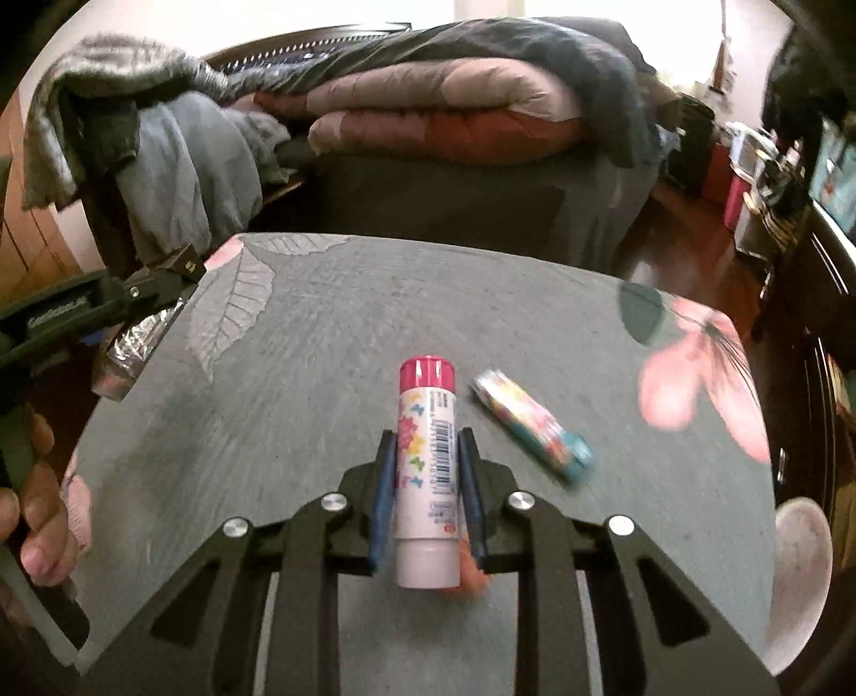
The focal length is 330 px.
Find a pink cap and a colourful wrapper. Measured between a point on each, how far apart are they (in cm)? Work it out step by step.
Pink cap: at (427, 374), depth: about 12.1 cm
Colourful wrapper: at (533, 423), depth: about 16.4 cm
Difference in the image plane: about 6.2 cm
Depth difference = 16.4 - 12.1 = 4.3 cm
Distance = sqrt(difference in the image plane^2 + depth difference^2) = sqrt(6.2^2 + 4.3^2) = 7.5 cm
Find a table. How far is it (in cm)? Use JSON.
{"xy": [332, 332], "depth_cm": 22.8}
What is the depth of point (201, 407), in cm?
19.3
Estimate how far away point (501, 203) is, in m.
0.423
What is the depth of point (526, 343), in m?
0.211
